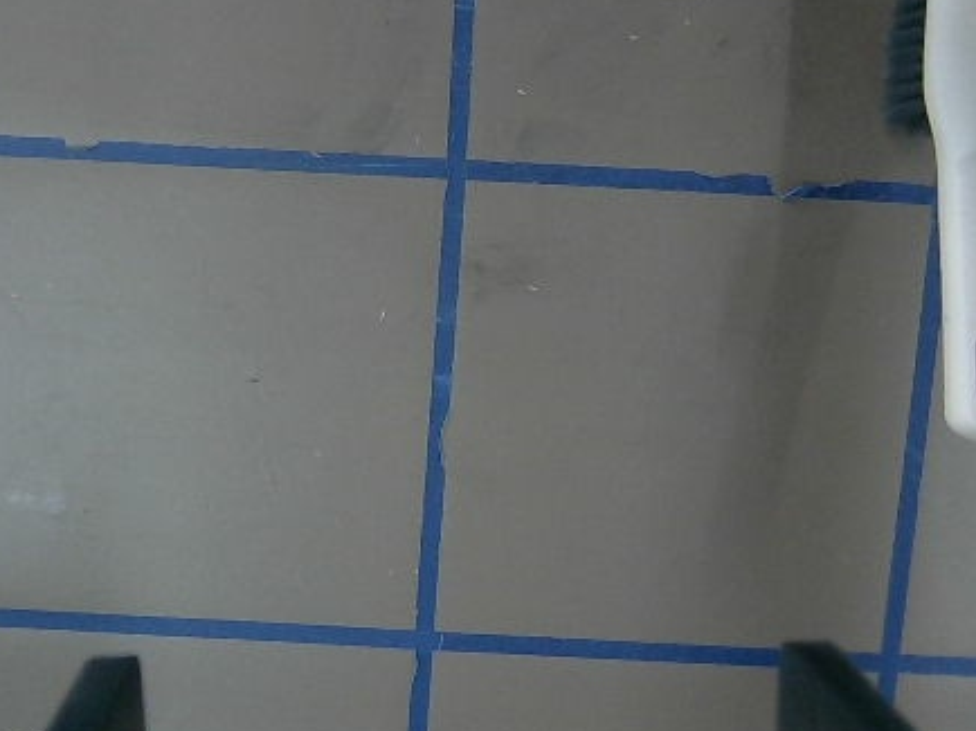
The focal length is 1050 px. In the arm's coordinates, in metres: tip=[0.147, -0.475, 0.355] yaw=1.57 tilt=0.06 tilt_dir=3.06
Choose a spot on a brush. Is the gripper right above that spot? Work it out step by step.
Brush: pixel (952, 46)
Going straight down, the gripper lands at: (403, 385)
Gap right in the picture ≈ 0.238 m
Gap up in the picture ≈ 0.149 m
Picture right, in the arm's axes = (cos(yaw), sin(yaw)) = (cos(1.57), sin(1.57)) = (0.001, 1.000)
Picture up, in the arm's axes = (-sin(yaw), cos(yaw)) = (-1.000, 0.001)
Move = gap right * picture right + gap up * picture up = 0.238 * (0.001, 1.000) + 0.149 * (-1.000, 0.001) = (-0.149, 0.238) m
Target = tip + move = (0.147, -0.475) + (-0.149, 0.238) = (-0.002, -0.237) m
Length of the move = sqrt((-0.149)^2 + 0.238^2) = 0.281 m
Lined up (within 0.02 m)? 0.281 >= 0.02, so no
